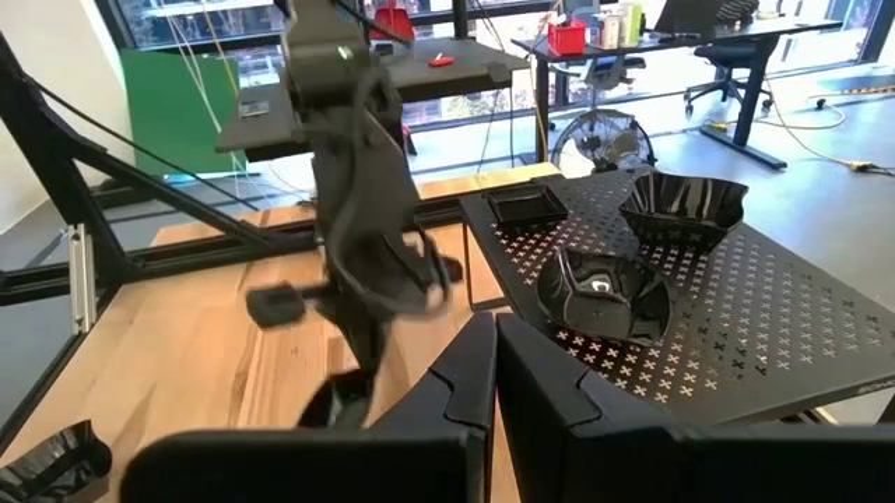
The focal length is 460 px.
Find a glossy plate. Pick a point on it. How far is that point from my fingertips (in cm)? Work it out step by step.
Where the fingertips would meet: at (500, 329), depth ≈ 10.9 cm
Glossy plate: at (604, 299), depth ≈ 30.0 cm
Ahead = object depth − fingertip depth = 30.0 − 10.9 = 19.1 cm
Right of the fingertips ≈ 8.8 cm
Down from the fingertips ≈ 1.3 cm
Distance = √(ahead² + right² + down²) = √(19.1² + 8.8² + 1.3²) = 21.1 cm
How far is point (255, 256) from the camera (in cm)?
71.2
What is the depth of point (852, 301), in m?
0.30
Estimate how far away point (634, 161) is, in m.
2.20
